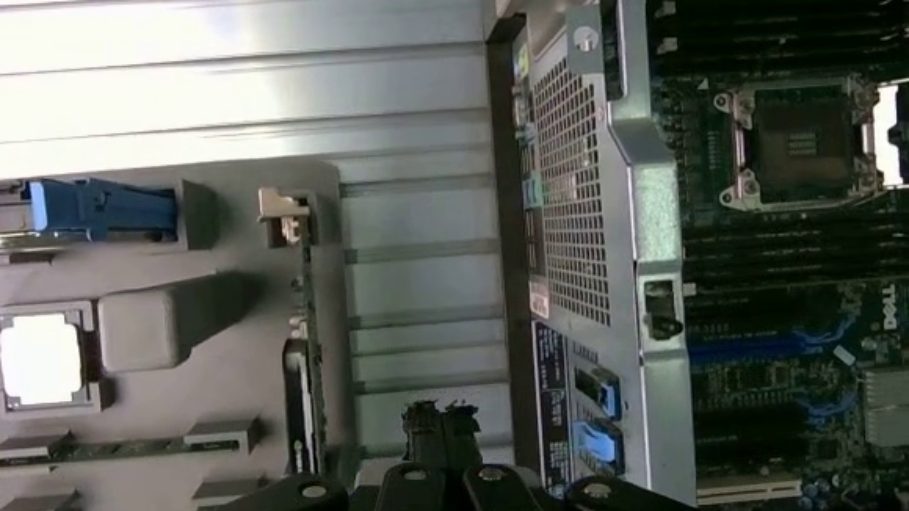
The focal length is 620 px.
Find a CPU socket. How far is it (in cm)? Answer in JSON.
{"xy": [803, 138], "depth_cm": 35.5}
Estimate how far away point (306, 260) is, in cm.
29.7
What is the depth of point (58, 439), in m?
0.349
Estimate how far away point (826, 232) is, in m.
0.357
